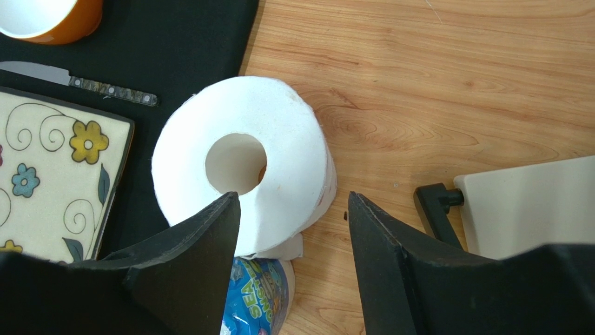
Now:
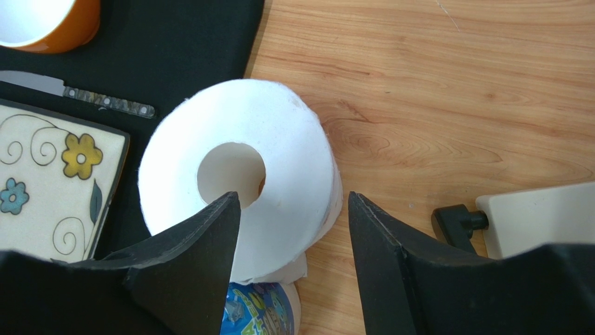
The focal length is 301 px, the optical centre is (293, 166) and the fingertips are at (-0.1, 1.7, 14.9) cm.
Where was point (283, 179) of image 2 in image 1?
[282, 166]
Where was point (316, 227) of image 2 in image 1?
[311, 208]
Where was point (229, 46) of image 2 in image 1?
[227, 38]
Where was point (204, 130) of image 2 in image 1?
[210, 123]
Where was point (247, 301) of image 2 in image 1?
[246, 264]
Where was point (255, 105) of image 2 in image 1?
[256, 100]
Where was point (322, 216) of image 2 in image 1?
[317, 198]
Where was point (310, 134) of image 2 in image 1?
[306, 125]
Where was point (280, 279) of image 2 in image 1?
[279, 256]
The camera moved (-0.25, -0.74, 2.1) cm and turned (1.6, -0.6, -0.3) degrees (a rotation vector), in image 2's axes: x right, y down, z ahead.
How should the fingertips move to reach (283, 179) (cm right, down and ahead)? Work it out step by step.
Same point in image 1: (282, 166)
Lens distortion: small
Corrected for the turn = (282, 166) rotated by (-1.6, 0.6, 0.3) degrees = (285, 174)
Parallax in y = 174 − 179 = -5 px, too small to triangulate
Estimated depth ≈ 15.3 cm
Right of the camera = (x − centre x) × depth / focal length = (283 − 293) × 15.3 / 301 = -0.5 cm
Down from the camera = (y − centre y) × depth / focal length = (179 − 166) × 15.3 / 301 = 0.7 cm
From the fingertips = (right, down, depth) − fingertips = (-0.5, 0.7, 15.3) − (-0.1, 1.7, 14.9) = (-0.4, -1.0, 0.4) cm
Would closing now pinch that exact spot? maybe
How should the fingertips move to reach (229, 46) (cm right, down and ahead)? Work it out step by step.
Same point in image 1: (227, 38)
Lens distortion: small
Corrected for the turn = (227, 38) rotated by (-1.6, 0.6, 0.3) degrees = (232, 48)
Parallax in x = 232 − 229 = 3 px, too small to triangulate
Estimated depth ≈ 28.7 cm
Right of the camera = (x − centre x) × depth / focal length = (229 − 293) × 28.7 / 301 = -6.1 cm
Down from the camera = (y − centre y) × depth / focal length = (46 − 166) × 28.7 / 301 = -11.4 cm
From the fingertips = (right, down, depth) − fingertips = (-6.1, -11.4, 28.7) − (-0.1, 1.7, 14.9) = (-6.0, -13.1, 13.8) cm
Would closing now pinch that exact spot? no
